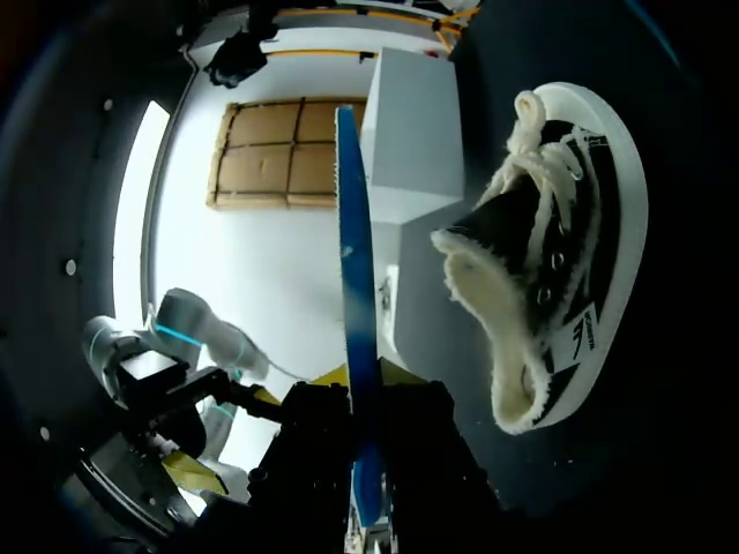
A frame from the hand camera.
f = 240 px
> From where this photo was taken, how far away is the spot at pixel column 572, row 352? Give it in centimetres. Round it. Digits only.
9
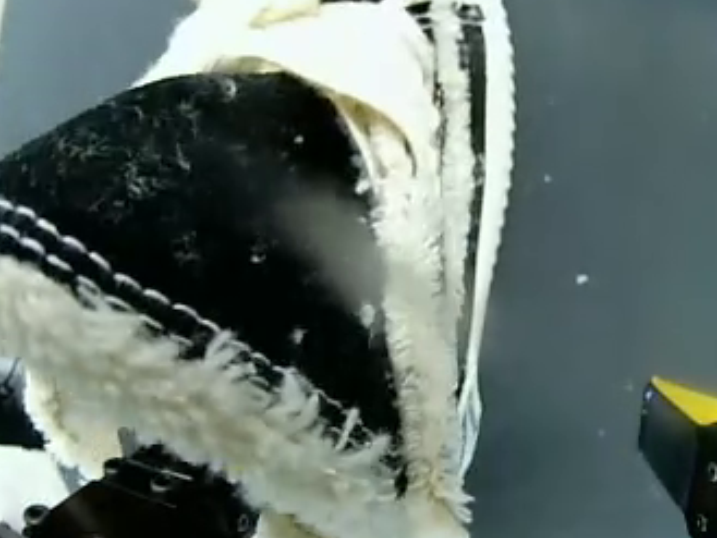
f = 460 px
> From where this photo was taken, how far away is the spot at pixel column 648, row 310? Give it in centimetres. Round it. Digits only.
15
